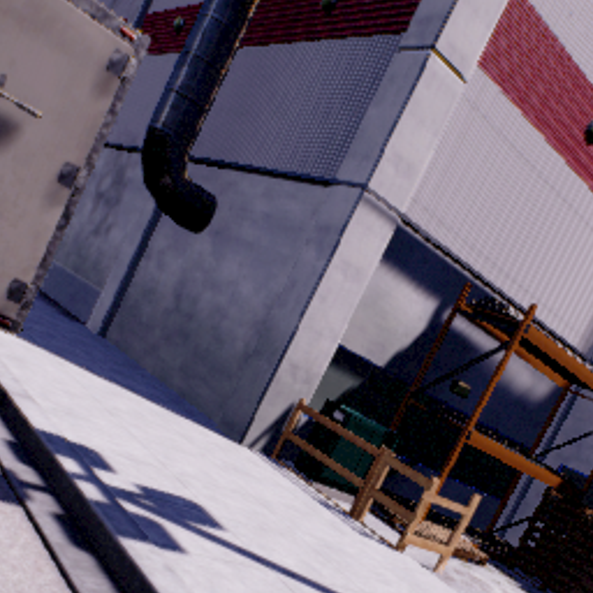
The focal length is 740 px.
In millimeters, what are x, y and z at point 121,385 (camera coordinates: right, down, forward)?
(-3020, 1645, 13350)

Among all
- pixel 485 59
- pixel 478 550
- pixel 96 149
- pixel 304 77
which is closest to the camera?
pixel 96 149

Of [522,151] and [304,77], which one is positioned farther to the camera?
[304,77]

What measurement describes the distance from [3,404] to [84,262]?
48.2ft

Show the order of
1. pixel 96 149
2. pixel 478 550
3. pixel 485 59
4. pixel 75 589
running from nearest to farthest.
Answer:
pixel 75 589, pixel 96 149, pixel 478 550, pixel 485 59

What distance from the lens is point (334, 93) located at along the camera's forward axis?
51.8 ft

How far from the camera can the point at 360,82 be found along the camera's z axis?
15.2 metres

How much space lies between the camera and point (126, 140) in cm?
2425

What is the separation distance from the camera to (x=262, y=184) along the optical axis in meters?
16.6

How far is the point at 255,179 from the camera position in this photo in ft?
55.5

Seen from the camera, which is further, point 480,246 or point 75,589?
point 480,246

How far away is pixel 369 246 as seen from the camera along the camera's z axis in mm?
13560

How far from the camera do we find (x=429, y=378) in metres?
15.2

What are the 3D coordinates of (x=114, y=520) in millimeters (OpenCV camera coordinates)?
(-1473, 1830, 5959)

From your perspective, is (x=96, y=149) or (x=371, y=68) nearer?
(x=96, y=149)

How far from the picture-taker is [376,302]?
556 inches

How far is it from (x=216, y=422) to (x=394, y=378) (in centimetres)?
366

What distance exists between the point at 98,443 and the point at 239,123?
38.0 feet

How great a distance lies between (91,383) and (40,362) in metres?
0.79

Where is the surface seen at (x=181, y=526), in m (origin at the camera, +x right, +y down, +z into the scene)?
(-1.05, 2.12, 6.66)

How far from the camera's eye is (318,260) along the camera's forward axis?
13418 millimetres

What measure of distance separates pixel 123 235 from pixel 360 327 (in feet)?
31.7

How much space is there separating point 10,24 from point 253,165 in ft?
34.6
